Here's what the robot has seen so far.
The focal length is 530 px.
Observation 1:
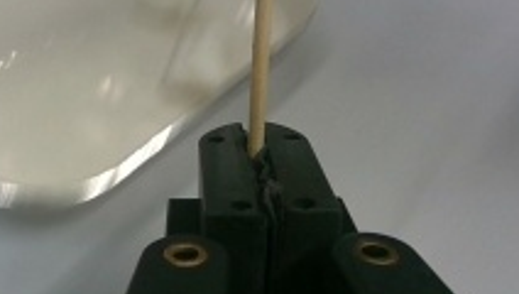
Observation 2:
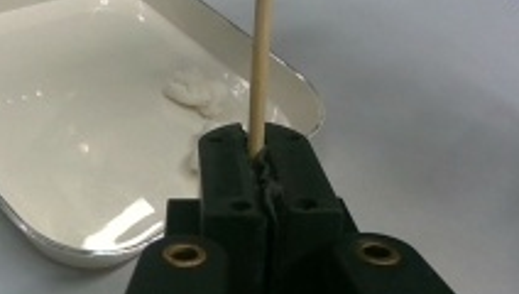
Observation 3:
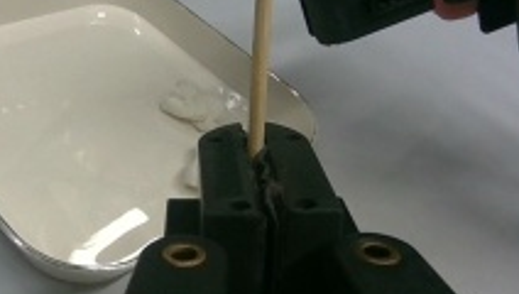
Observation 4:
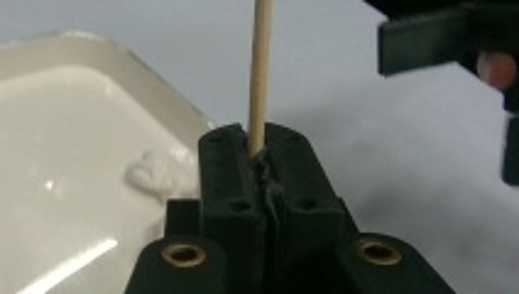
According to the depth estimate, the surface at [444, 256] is 30.4 cm from the camera.
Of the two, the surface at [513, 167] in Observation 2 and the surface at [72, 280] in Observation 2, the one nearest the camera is the surface at [72, 280] in Observation 2.
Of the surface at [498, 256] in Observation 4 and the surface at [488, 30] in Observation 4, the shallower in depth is the surface at [488, 30] in Observation 4.
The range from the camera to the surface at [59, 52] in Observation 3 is 24.3 cm.
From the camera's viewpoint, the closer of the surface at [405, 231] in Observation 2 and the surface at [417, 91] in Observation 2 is the surface at [405, 231] in Observation 2.
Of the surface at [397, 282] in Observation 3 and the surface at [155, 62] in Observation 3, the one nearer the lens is the surface at [397, 282] in Observation 3.
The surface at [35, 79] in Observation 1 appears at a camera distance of 17.5 cm.
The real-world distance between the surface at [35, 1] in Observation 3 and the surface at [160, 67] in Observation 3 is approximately 6.9 cm.
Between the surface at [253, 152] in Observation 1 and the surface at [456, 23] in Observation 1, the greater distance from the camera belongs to the surface at [456, 23] in Observation 1.
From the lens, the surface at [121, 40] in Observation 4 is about 32.7 cm away.
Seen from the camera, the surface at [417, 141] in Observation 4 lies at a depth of 38.8 cm.
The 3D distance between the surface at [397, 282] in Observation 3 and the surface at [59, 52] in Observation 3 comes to 21.6 cm.
